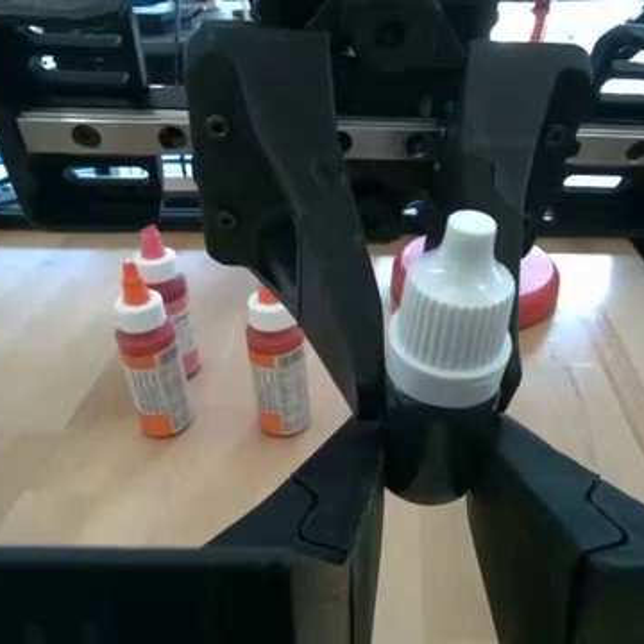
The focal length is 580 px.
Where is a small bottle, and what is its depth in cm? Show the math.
Position in the image: (145, 331)
Endpoints: (120, 355), (175, 342)
Size in pixels = √((175 − 120)² + (355 − 342)²) = 57 px
True size ≈ 3.3 cm
Distance = focal length × true size ÷ size in pixels = 580 × 3.3 ÷ 57 = 33.6 cm
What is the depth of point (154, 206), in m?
0.167
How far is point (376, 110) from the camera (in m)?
0.148
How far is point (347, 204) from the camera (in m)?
0.111
